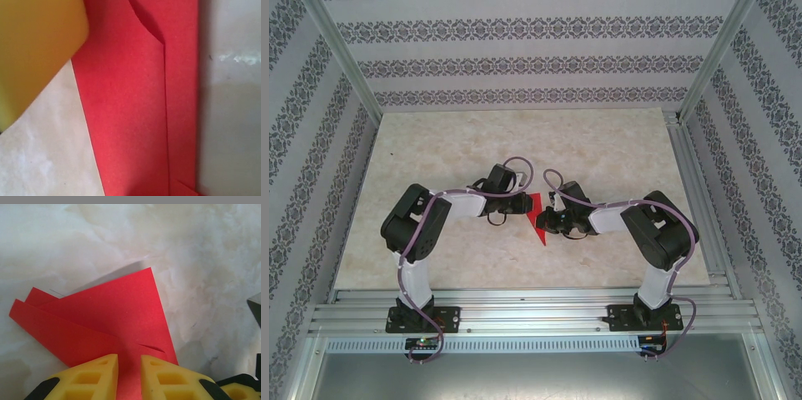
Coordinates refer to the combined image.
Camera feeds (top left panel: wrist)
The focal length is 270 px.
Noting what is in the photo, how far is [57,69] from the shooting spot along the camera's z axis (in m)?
0.07

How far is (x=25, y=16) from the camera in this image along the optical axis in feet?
0.18

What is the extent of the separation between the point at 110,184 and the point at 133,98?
3.6 centimetres

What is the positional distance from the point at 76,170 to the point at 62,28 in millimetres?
68

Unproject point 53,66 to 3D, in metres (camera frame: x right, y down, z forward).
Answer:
(-0.019, -0.008, 0.066)

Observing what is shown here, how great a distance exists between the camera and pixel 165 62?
0.238 ft

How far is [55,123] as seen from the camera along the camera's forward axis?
12.2 centimetres

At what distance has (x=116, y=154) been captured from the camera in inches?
3.61

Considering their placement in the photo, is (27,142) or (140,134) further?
(27,142)

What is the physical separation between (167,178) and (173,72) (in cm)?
3.1

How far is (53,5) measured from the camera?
0.06 metres

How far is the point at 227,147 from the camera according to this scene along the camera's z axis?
0.07m

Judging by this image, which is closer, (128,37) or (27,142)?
(128,37)

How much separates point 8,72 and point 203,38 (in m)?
0.04

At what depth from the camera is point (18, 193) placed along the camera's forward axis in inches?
6.61

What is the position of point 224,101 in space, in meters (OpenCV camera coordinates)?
(0.022, 0.001, 0.064)

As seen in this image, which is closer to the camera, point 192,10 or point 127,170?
point 192,10

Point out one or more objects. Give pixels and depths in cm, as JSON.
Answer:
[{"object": "paper", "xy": [130, 96], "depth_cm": 8.2}]
